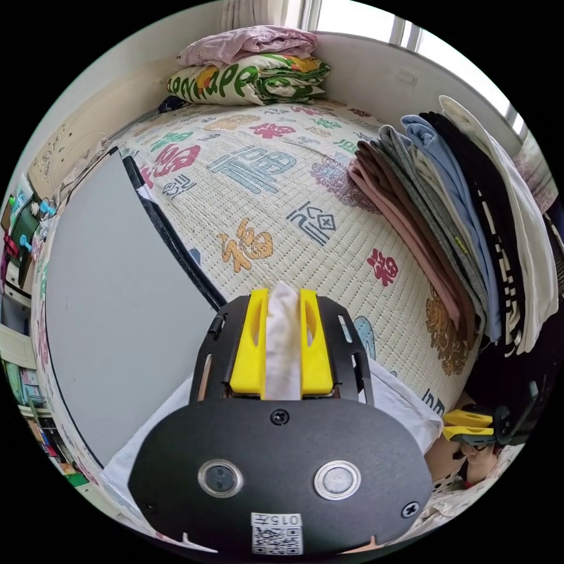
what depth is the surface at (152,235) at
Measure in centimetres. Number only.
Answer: 37.6
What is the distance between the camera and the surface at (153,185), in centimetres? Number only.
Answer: 46.4
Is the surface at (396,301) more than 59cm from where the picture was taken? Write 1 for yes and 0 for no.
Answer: 0
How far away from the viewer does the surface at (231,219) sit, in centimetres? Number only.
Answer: 42.5
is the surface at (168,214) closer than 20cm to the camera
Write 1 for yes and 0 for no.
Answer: 0
